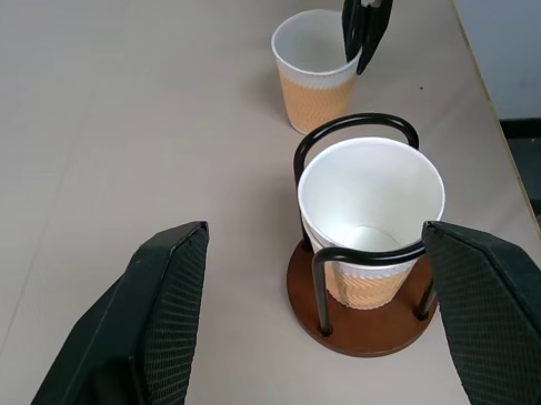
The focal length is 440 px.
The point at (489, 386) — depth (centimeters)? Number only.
7.4
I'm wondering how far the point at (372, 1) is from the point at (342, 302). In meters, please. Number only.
0.203
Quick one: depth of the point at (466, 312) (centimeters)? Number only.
8.3
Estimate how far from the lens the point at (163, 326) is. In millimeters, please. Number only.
70
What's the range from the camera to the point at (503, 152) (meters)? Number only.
0.353
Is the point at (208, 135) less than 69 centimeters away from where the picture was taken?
yes
